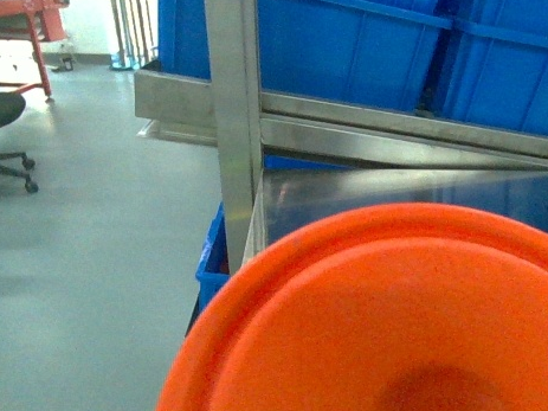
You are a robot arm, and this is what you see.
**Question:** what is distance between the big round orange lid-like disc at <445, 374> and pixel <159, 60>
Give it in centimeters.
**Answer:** 81.2 centimeters

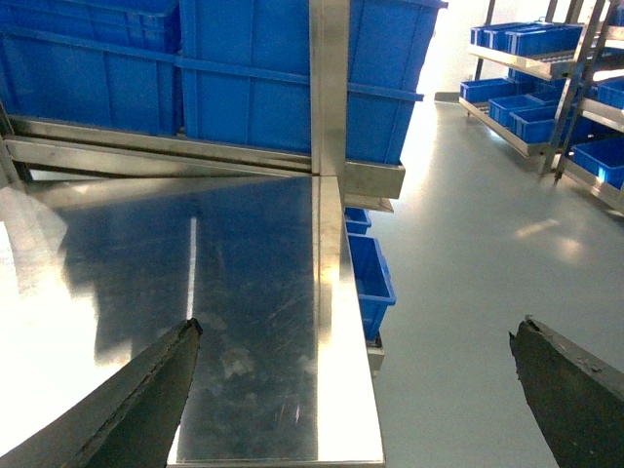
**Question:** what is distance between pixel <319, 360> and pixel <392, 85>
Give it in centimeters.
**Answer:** 58.8 centimeters

